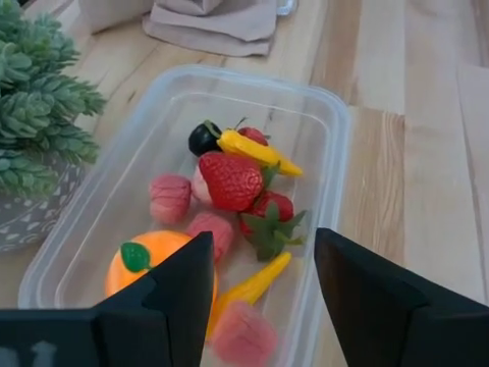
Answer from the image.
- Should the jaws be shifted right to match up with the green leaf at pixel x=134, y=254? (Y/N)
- N
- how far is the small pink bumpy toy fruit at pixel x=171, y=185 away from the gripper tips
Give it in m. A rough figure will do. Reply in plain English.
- Around 0.10 m to the small pink bumpy toy fruit at pixel x=171, y=185.
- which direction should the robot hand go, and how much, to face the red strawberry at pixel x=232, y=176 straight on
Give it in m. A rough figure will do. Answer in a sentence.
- The move is 0.01 m left and 0.00 m up.
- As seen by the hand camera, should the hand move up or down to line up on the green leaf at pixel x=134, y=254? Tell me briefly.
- Down from the camera's view.
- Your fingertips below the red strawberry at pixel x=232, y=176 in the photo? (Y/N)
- Y.
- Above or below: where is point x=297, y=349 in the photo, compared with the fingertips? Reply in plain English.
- In the photo, point x=297, y=349 is below the fingertips.
